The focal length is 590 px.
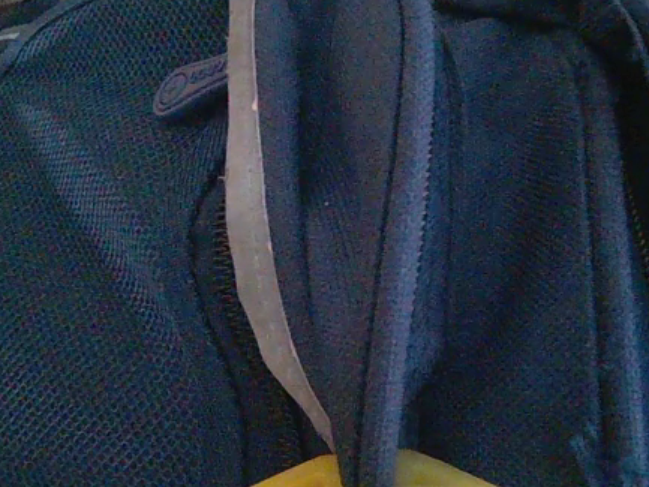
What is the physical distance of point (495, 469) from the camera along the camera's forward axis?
0.098 metres

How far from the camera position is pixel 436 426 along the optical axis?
109 mm

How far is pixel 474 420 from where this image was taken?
0.105 m

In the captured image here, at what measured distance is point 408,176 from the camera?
0.077 meters

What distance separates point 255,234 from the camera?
106 mm

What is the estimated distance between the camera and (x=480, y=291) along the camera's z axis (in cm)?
11.6

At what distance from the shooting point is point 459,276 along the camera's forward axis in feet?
0.391

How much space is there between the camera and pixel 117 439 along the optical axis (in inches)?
4.89

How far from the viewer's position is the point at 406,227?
0.075 meters
